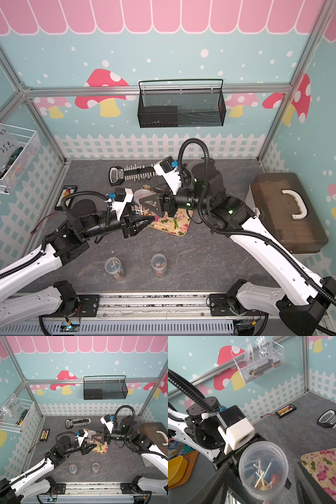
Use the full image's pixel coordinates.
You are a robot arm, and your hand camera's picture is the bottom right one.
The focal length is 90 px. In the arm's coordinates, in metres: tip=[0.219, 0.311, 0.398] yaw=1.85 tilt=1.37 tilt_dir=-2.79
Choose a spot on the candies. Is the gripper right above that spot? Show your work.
Candies: pixel (263, 477)
Where the gripper would land: (265, 477)
Gap right in the picture ≈ -0.002 m
Gap up in the picture ≈ 0.000 m
Picture right, in the arm's axes = (cos(yaw), sin(yaw)) = (cos(1.85), sin(1.85)) = (-0.276, 0.961)
Picture up, in the arm's axes = (-sin(yaw), cos(yaw)) = (-0.961, -0.276)
Move = gap right · picture right + gap up · picture up = -0.002 · (-0.276, 0.961) + 0.000 · (-0.961, -0.276) = (0.001, -0.002) m
Goal = tip + move = (0.219, 0.311) + (0.001, -0.002) = (0.220, 0.309) m
Distance to move = √(0.001² + (-0.002)²) = 0.002 m
Lined up (within 0.02 m)? 0.002 < 0.02, so yes
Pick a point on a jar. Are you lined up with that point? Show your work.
Jar: pixel (282, 461)
Where the gripper would land: (265, 477)
Gap right in the picture ≈ 0.022 m
Gap up in the picture ≈ 0.014 m
Picture right, in the arm's axes = (cos(yaw), sin(yaw)) = (cos(1.85), sin(1.85)) = (-0.276, 0.961)
Picture up, in the arm's axes = (-sin(yaw), cos(yaw)) = (-0.961, -0.276)
Move = gap right · picture right + gap up · picture up = 0.022 · (-0.276, 0.961) + 0.014 · (-0.961, -0.276) = (-0.020, 0.017) m
Goal = tip + move = (0.219, 0.311) + (-0.020, 0.017) = (0.199, 0.328) m
Distance to move = √((-0.020)² + 0.017²) = 0.026 m
Lined up (within 0.02 m)? 0.026 ≥ 0.02, so no
